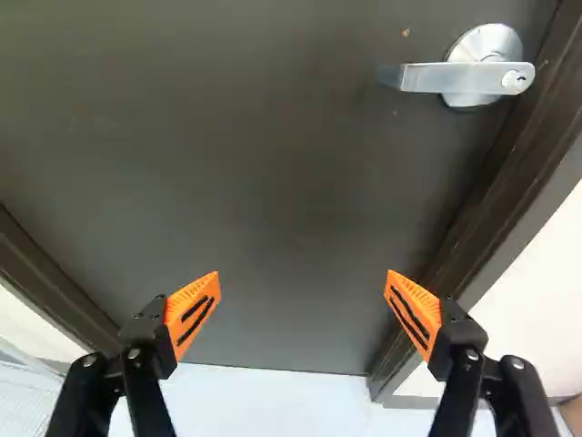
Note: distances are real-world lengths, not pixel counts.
Prompt: how far away is the spot at pixel column 85, row 75 from the spot at pixel column 454, row 340
Response: roughly 46.6 centimetres

Prompt: Is the spot at pixel column 454, row 340 nearer to the point the photo was taken from than the spot at pixel column 472, row 286? True or false?
Response: true

Prompt: Camera distance of the spot at pixel column 85, row 75?
Response: roughly 26.8 centimetres

Prompt: The spot at pixel column 96, row 343: how much farther than the spot at pixel column 241, row 89?
Response: roughly 41.6 centimetres

Prompt: how far away is the spot at pixel column 449, row 126 from the camera in this shot
Response: roughly 28.0 centimetres

Prompt: Range to the spot at pixel column 446, row 213?
Response: roughly 36.3 centimetres

Prompt: Distance between the spot at pixel column 241, row 89 and the spot at pixel column 446, row 213 please
Response: roughly 36.8 centimetres

